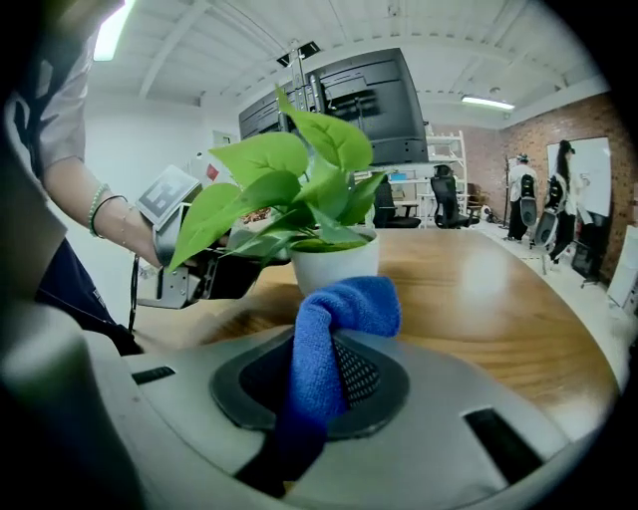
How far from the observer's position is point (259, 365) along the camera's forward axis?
0.062m

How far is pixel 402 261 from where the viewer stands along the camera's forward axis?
25.2cm

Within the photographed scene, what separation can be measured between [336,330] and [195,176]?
1.753 meters

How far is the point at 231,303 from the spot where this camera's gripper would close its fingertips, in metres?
0.170

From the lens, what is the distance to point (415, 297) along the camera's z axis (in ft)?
0.533

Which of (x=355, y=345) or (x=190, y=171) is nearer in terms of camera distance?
(x=355, y=345)

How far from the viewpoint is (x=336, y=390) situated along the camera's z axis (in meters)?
0.072

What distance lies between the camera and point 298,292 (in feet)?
0.722

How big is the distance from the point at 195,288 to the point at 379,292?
0.174 meters

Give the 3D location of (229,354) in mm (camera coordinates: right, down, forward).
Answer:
(-43, 49, 60)

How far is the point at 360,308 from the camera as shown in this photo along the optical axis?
0.105 m

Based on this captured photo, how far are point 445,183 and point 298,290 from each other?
2.225 m

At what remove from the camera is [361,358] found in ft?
0.217

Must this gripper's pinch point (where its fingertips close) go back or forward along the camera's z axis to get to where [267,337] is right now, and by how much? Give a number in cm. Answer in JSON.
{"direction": "back", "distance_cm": 2.2}

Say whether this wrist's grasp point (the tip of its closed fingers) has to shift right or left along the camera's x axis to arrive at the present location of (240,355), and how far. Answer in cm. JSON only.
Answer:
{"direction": "left", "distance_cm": 3.0}

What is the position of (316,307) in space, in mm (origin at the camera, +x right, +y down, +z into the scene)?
(0, 37, 102)

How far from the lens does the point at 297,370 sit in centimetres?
7.8

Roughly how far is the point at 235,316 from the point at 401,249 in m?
0.332

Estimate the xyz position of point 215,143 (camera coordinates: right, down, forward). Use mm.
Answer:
(-1347, -1475, 1514)

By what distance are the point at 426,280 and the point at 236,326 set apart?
0.863ft

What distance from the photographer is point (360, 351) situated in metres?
0.070

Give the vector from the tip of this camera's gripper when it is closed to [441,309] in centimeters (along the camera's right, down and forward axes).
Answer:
(14.5, 0.8, 2.7)

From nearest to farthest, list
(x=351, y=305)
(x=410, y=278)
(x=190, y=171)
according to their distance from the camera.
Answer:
1. (x=351, y=305)
2. (x=410, y=278)
3. (x=190, y=171)

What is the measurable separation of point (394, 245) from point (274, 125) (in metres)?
0.896

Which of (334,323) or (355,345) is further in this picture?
(334,323)

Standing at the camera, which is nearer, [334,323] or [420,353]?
[420,353]

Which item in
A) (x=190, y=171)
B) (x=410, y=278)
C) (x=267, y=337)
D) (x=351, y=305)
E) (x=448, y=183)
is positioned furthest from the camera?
(x=448, y=183)
